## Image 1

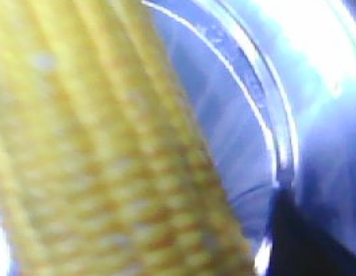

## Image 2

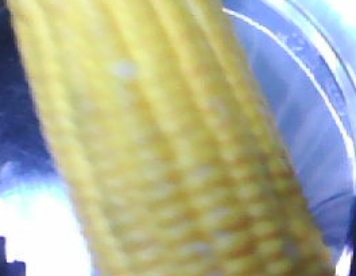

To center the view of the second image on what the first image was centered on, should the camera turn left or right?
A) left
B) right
B)
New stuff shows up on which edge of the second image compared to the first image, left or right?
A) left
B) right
A)
